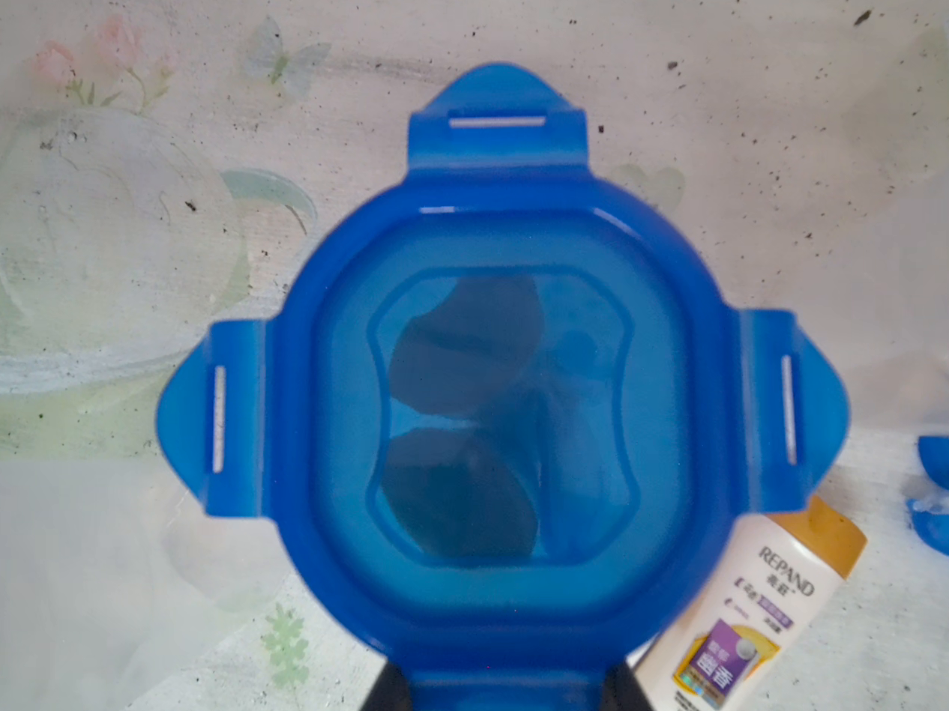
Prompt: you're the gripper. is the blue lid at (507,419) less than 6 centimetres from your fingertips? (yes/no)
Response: Yes

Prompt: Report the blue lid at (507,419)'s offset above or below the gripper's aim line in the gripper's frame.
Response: Up: 4.2 centimetres

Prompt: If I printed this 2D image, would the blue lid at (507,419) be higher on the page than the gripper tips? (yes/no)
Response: Yes

